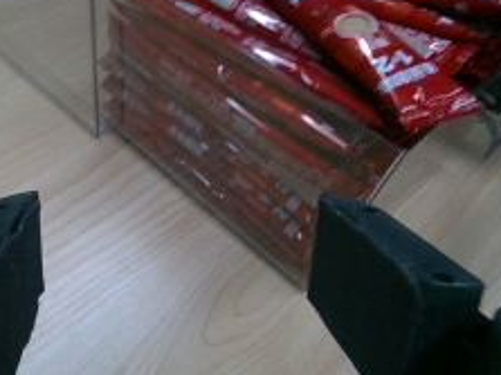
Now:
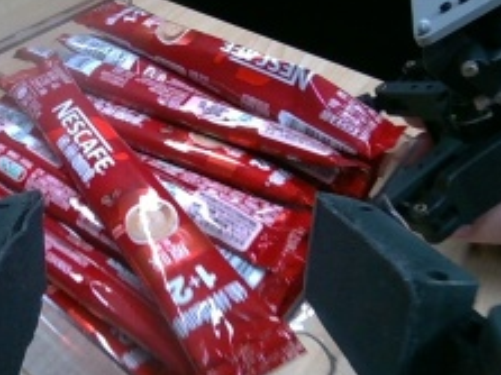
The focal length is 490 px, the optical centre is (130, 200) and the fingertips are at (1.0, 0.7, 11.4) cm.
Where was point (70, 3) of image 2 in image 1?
out of view
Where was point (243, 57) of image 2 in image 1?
out of view
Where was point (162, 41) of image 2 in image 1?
out of view
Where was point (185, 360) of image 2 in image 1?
[385, 110]
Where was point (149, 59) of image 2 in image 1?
out of view
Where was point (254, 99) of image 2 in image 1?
out of view
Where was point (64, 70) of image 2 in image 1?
out of view
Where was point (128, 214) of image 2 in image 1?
[336, 20]
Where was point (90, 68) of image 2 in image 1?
out of view
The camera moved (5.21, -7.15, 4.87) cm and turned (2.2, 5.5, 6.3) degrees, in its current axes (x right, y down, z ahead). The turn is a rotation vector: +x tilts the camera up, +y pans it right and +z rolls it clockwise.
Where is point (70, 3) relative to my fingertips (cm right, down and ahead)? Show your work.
Match in image 1: out of view, so can't triangulate
Depth ≈ 26.6 cm
Right of the camera = (x - centre x) × depth / focal length = (70 - 130) × 26.6 / 490 = -3.3 cm
Down from the camera = (y - centre y) × depth / focal length = (3 - 200) × 26.6 / 490 = -10.7 cm
From the fingertips = (right, down, depth) - fingertips = (-3.3, -10.7, 26.6) - (1.0, 0.7, 11.4) = (-4.3, -11.4, 15.2) cm
Between the fingers? no
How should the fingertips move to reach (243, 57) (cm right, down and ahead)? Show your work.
Match in image 1: out of view, so can't triangulate
Depth ≈ 19.1 cm
Right of the camera = (x - centre x) × depth / focal length = (243 - 130) × 19.1 / 490 = 4.4 cm
Down from the camera = (y - centre y) × depth / focal length = (57 - 200) × 19.1 / 490 = -5.6 cm
From the fingertips = (right, down, depth) - fingertips = (4.4, -5.6, 19.1) - (1.0, 0.7, 11.4) = (3.4, -6.3, 7.7) cm
Between the fingers? no
